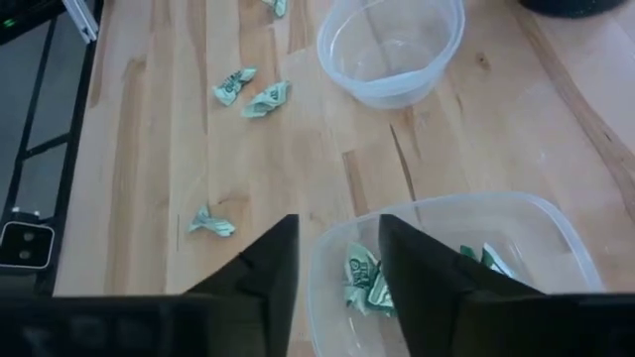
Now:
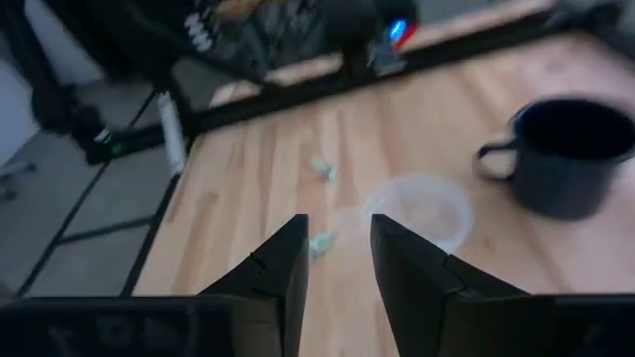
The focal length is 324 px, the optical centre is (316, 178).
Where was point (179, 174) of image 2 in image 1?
[93, 43]
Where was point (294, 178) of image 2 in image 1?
[233, 23]
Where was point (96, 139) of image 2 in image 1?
out of view
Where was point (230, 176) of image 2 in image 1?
[155, 35]
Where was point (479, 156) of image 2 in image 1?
out of view
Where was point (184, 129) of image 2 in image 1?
out of view
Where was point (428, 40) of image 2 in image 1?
out of view
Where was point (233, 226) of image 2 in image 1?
[169, 95]
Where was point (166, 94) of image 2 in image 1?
out of view
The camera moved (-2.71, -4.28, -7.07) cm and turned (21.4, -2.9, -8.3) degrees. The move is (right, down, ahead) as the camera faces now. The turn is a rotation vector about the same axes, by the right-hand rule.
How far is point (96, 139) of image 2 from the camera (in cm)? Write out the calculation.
Same point in image 1: out of view, so can't triangulate
Estimated depth ≈ 72.5 cm
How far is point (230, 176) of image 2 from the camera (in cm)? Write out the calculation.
Same point in image 1: (155, 35)
Lens distortion: small
Without the rotation = (155, 35) rotated by (-21.4, 2.9, 8.3) degrees = (200, 148)
Disparity in x = 200 − 230 = -30 px
Pixels from centre = 200 − 316 = -116 px
Depth = (focal length × move right − pixels from centre × move ahead) ÷ disparity = (324 × (-2.71) − (-116) × (-7.07)) ÷ (-30) = (-878.04 − 820.12) ÷ (-30) = -1698.16 ÷ (-30) = 56.6 cm
